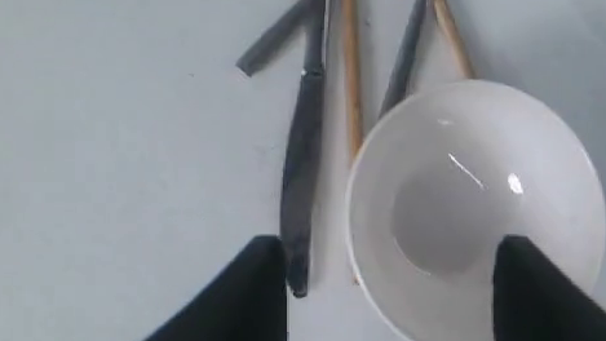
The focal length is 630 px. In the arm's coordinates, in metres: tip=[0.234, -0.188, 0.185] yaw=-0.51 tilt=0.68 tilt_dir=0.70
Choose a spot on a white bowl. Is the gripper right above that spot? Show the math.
White bowl: pixel (469, 165)
Spot straight below the gripper: (279, 286)
Offset right in the picture ≈ 0.082 m
Offset up in the picture ≈ 0.054 m
Picture right, in the arm's axes = (cos(yaw), sin(yaw)) = (cos(-0.51), sin(-0.51)) = (0.873, -0.488)
Picture up, in the arm's axes = (-sin(yaw), cos(yaw)) = (0.488, 0.873)
Move = offset right · picture right + offset up · picture up = 0.082 · (0.873, -0.488) + 0.054 · (0.488, 0.873) = (0.098, 0.007) m
Goal = tip + move = (0.234, -0.188) + (0.098, 0.007) = (0.332, -0.181) m
Length of the move = √(0.098² + 0.007²) = 0.098 m
Lined up (within 0.02 m)? 0.098 ≥ 0.02, so no
